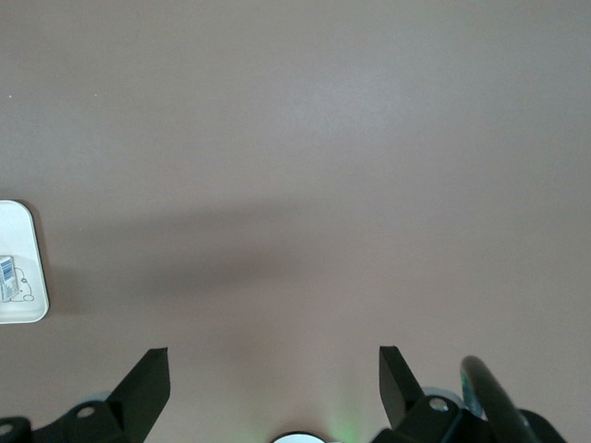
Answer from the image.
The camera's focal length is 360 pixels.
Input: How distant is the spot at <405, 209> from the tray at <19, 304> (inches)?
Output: Somewhere around 27.3 in.
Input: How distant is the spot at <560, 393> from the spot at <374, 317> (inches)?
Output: Somewhere around 15.6 in.
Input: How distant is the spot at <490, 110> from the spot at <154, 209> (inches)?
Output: Somewhere around 22.5 in.
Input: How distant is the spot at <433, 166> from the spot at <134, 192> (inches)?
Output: Somewhere around 19.5 in.
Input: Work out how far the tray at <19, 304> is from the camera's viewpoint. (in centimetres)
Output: It's roughly 62.5 cm from the lens.
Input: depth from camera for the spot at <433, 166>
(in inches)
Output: It's about 23.0 in away.
